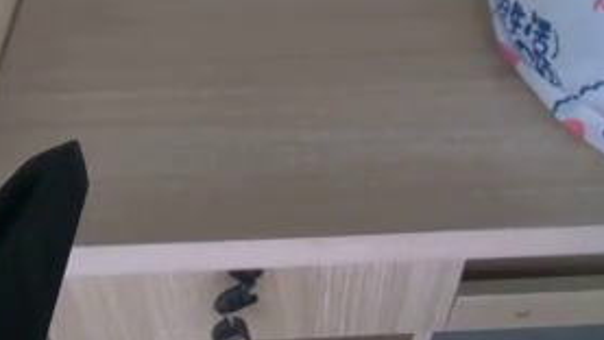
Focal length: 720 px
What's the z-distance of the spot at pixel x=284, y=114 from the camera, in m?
about 0.487 m

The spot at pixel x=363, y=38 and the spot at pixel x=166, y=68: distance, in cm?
about 14.7 cm

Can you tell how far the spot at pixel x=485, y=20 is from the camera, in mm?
about 559 mm

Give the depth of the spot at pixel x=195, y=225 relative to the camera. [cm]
about 42.6 cm

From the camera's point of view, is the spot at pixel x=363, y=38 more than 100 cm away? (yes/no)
no

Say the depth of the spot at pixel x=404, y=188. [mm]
about 446 mm

